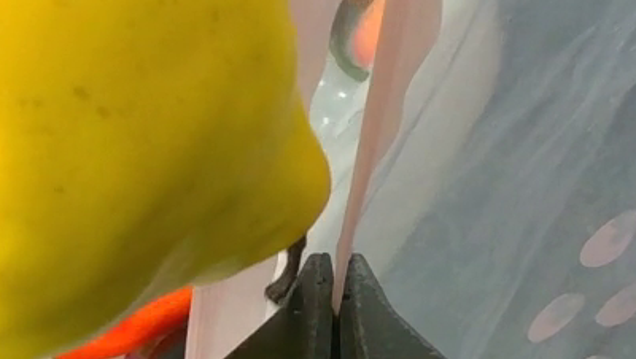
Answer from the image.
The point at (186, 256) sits 0.10 meters from the camera.
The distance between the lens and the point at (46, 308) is 0.07 meters.
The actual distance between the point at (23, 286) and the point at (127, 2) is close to 0.03 meters.
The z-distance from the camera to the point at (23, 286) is 0.07 meters.
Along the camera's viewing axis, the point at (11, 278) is 0.07 meters out.
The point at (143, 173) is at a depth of 0.07 meters.
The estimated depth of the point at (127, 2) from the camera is 0.07 meters.
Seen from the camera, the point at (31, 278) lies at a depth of 0.07 meters.
